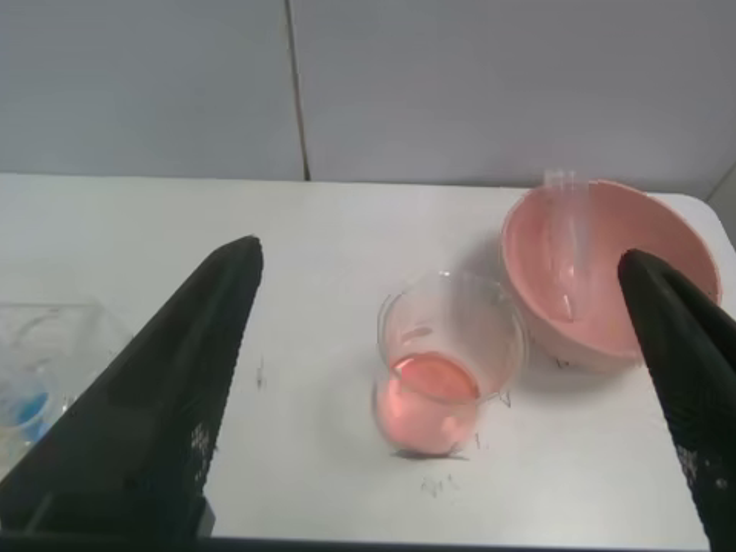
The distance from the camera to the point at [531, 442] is 12.9 inches.
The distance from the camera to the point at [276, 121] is 16.2 inches.
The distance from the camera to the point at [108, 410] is 3.0 inches.
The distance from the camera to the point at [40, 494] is 2.6 inches.
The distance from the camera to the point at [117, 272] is 15.9 inches.
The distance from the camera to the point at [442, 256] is 16.4 inches.
